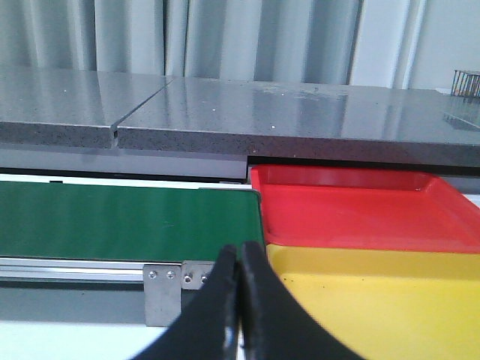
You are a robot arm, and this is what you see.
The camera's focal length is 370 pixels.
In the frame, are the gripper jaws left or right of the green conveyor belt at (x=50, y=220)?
right
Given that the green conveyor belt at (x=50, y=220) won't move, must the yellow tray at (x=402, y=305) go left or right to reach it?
left
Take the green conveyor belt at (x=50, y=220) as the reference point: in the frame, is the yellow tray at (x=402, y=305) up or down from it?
down
